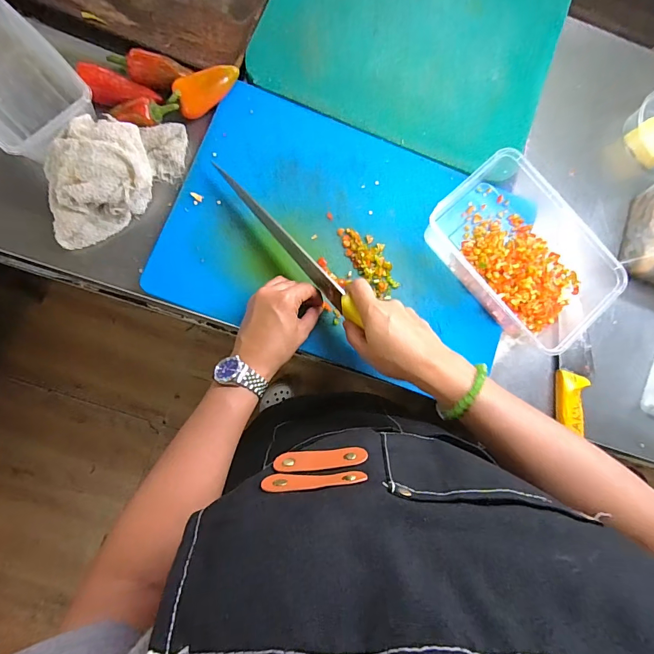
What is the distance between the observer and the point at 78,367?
1274mm

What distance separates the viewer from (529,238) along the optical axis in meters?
0.52

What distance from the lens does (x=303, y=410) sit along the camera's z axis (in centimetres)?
64.7

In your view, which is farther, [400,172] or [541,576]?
[400,172]

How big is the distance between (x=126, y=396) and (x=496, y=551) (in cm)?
137.6

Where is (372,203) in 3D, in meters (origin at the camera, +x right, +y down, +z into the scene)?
(0.060, -0.163, 0.507)

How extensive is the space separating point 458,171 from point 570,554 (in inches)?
18.39

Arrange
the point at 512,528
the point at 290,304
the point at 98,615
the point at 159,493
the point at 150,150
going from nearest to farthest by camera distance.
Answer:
the point at 512,528
the point at 98,615
the point at 159,493
the point at 290,304
the point at 150,150

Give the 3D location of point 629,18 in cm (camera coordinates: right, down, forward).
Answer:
(122.1, -124.6, 154.7)

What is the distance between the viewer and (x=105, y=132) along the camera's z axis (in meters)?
0.44

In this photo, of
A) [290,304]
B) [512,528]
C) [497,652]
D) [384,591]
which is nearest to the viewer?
[497,652]

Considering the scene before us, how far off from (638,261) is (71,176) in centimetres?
71.7

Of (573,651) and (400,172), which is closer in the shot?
(573,651)

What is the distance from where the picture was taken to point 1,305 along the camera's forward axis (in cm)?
108.4

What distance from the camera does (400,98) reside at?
0.52m

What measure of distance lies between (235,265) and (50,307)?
3.418ft

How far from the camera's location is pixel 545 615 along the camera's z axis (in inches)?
5.80

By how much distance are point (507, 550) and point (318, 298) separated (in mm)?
328

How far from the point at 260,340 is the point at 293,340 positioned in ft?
0.12

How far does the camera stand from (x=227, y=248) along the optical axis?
0.48 metres

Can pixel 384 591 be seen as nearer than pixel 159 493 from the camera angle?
Yes

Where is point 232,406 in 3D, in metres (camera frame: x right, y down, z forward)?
(-0.090, 0.076, 0.364)

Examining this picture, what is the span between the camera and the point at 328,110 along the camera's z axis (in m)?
0.51
